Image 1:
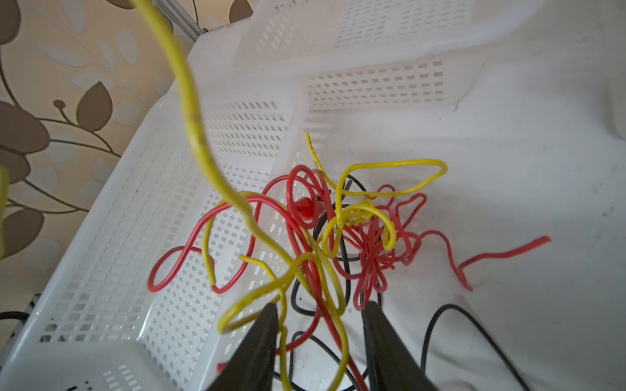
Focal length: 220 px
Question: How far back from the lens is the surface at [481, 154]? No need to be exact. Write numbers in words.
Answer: Twenty centimetres

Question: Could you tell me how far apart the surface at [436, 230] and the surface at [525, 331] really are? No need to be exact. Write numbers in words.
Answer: Eight centimetres

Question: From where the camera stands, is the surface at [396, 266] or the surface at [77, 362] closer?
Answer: The surface at [396, 266]

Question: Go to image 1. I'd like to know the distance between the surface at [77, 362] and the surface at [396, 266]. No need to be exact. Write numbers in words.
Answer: Thirty-seven centimetres

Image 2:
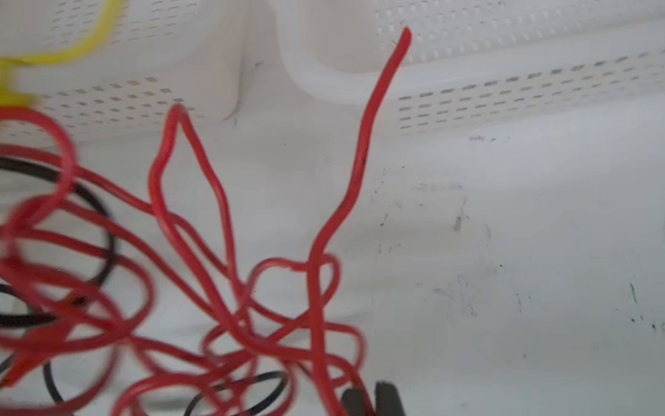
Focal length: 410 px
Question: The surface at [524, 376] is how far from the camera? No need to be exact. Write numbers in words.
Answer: Twenty-one centimetres

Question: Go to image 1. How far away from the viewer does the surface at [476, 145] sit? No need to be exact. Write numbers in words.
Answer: Twenty centimetres

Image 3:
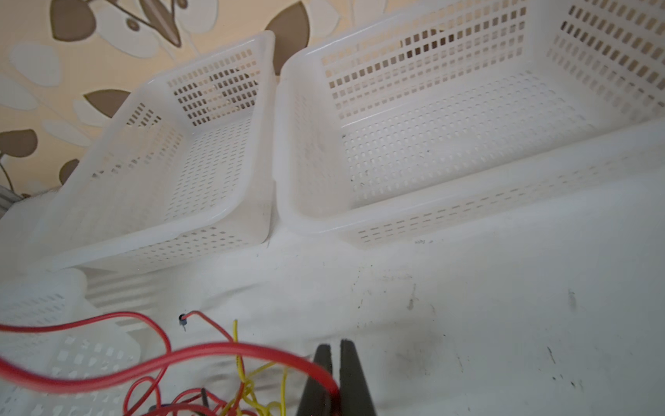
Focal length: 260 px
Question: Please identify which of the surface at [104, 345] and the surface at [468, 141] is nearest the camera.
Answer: The surface at [104, 345]

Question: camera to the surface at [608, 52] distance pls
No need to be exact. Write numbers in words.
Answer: Twenty-five centimetres

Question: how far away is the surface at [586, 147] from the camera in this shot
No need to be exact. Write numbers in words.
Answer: Fifteen centimetres

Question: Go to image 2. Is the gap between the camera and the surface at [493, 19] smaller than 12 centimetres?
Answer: No

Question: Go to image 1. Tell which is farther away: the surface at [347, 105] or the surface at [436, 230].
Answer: The surface at [347, 105]

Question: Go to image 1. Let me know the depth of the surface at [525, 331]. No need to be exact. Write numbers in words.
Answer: Fifteen centimetres

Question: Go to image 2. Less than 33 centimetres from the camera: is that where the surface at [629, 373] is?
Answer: Yes

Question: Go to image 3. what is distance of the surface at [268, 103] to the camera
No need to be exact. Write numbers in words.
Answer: Thirty centimetres

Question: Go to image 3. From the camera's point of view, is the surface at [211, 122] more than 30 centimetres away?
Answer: Yes

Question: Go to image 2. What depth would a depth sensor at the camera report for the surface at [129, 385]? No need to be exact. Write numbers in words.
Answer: Twenty-four centimetres

